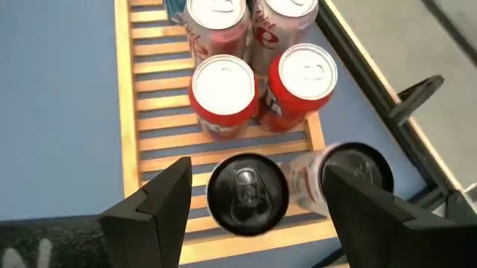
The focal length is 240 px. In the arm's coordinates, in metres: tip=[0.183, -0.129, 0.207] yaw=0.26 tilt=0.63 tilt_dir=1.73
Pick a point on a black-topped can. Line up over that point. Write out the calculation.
Black-topped can: pixel (246, 191)
Spot straight below the gripper: (252, 184)
Error right in the picture ≈ -0.004 m
Error up in the picture ≈ -0.005 m
Picture right, in the arm's axes = (cos(yaw), sin(yaw)) = (cos(0.26), sin(0.26)) = (0.966, 0.257)
Picture up, in the arm's axes = (-sin(yaw), cos(yaw)) = (-0.257, 0.966)
Move = error right × picture right + error up × picture up = -0.004 × (0.966, 0.257) + (-0.005) × (-0.257, 0.966) = (-0.003, -0.006) m
Target = tip + move = (0.183, -0.129) + (-0.003, -0.006) = (0.180, -0.135) m
Distance to move = √((-0.003)² + (-0.006)²) = 0.007 m
Lined up already (within 0.02 m)? 0.007 < 0.02, so yes
